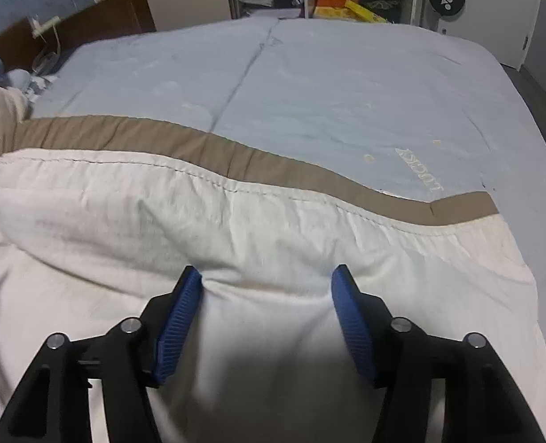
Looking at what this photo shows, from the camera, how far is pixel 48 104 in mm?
570

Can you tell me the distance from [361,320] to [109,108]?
56.8cm

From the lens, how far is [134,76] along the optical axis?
51.4cm

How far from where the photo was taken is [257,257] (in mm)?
126

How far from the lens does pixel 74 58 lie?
0.763 meters

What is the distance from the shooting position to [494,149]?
0.284 m

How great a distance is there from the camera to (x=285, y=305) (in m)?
0.122

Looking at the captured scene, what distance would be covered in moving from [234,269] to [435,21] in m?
1.746

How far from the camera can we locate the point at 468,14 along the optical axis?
92.2cm

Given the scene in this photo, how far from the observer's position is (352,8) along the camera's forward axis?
0.967m

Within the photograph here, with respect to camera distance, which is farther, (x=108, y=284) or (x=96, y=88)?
(x=96, y=88)

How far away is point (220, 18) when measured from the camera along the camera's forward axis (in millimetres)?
1062

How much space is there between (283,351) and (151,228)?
8.5 centimetres

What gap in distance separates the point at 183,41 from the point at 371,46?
48.0 cm

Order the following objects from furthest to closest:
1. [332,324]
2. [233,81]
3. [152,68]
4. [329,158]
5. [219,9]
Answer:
[219,9], [152,68], [233,81], [329,158], [332,324]

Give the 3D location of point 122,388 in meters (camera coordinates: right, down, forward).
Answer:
(-0.035, 0.040, 0.048)

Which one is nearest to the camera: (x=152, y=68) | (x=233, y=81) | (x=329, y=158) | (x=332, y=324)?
(x=332, y=324)

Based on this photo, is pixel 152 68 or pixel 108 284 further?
pixel 152 68

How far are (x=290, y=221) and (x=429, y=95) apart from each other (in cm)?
38.2

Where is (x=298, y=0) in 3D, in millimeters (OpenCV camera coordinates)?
(139, -1161, 1098)

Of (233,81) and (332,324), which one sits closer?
(332,324)

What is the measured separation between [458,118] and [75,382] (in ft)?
1.549

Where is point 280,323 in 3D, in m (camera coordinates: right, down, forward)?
(0.004, 0.046, 0.117)
